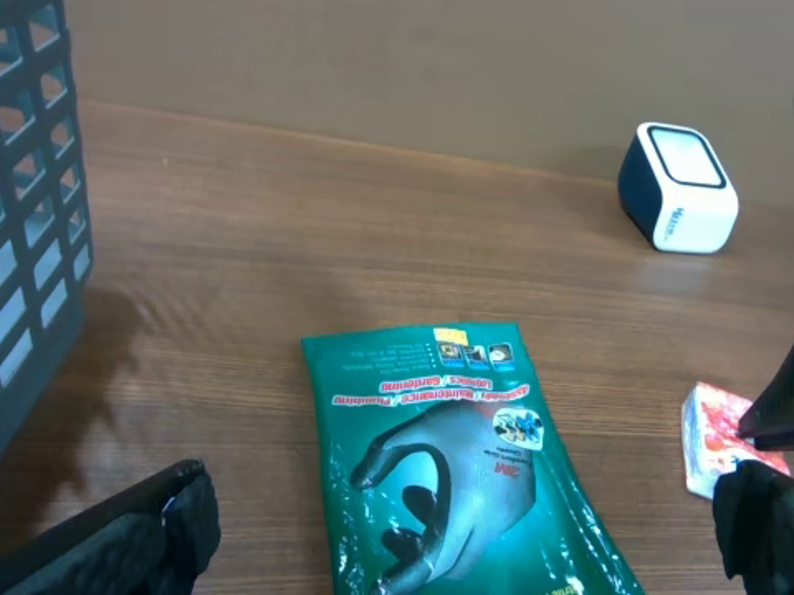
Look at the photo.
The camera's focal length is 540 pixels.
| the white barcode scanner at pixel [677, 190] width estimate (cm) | 11.6 |
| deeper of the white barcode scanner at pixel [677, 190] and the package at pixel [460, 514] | white barcode scanner |
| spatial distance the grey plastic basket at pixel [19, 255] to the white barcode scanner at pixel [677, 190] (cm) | 48.3 |
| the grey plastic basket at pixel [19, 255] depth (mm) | 230 |
